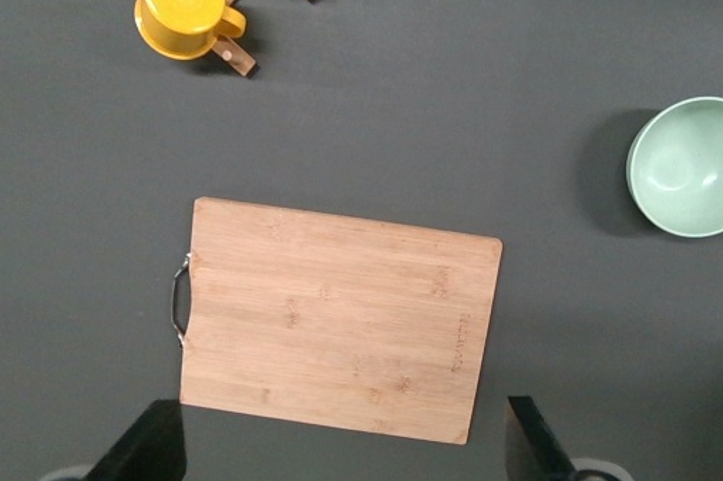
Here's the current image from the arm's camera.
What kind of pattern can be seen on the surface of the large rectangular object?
Light wood grain with darker flecks
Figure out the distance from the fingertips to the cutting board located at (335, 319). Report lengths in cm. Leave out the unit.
44.4
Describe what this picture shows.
A wooden cutting board with a metal handle lies on a dark grey surface, with a yellow mug on a wooden piece at the top left, a pale green bowl at the right, and two dark gripper fingers at the bottom edge.
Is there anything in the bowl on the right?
No, the bowl is empty.
